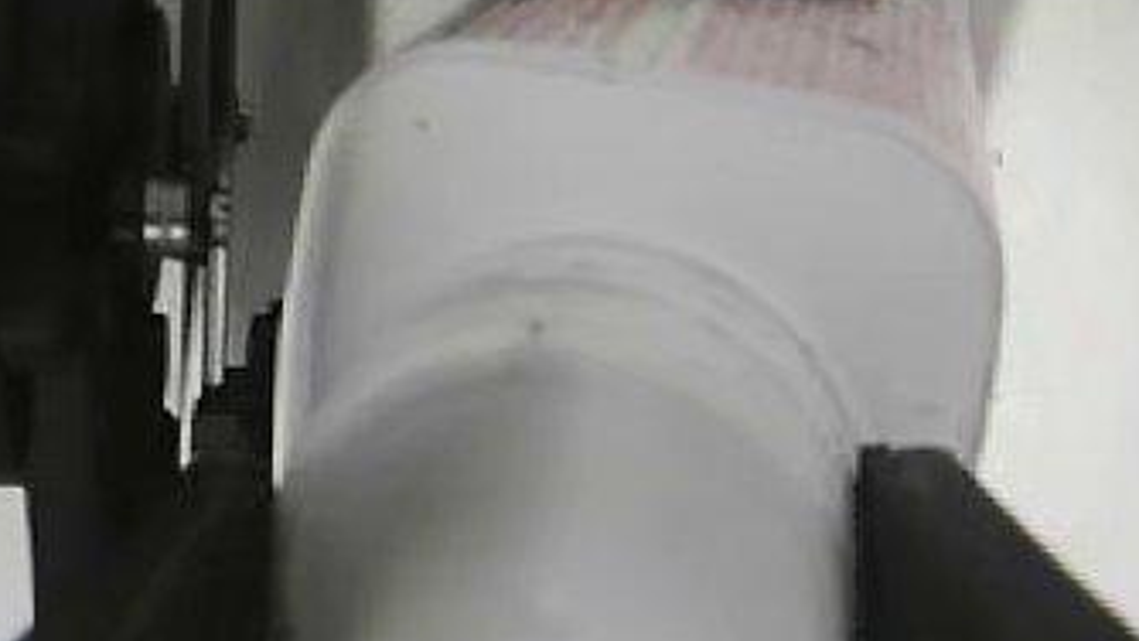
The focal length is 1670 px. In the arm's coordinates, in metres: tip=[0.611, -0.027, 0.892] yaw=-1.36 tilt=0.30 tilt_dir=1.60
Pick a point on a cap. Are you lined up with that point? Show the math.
Cap: pixel (564, 615)
Where the gripper would land: (572, 577)
Gap right in the picture ≈ 0.004 m
Gap up in the picture ≈ 0.007 m (as if seen from straight overhead; perspective puts the point's pixel below the landing spot)
Picture right, in the arm's axes = (cos(yaw), sin(yaw)) = (cos(-1.36), sin(-1.36)) = (0.209, -0.978)
Picture up, in the arm's axes = (-sin(yaw), cos(yaw)) = (0.978, 0.209)
Move = gap right * picture right + gap up * picture up = 0.004 * (0.209, -0.978) + 0.007 * (0.978, 0.209) = (0.008, -0.002) m
Target = tip + move = (0.611, -0.027) + (0.008, -0.002) = (0.619, -0.029) m
Length of the move = sqrt(0.008^2 + (-0.002)^2) = 0.008 m
Lined up (within 0.02 m)? 0.008 < 0.02, so yes
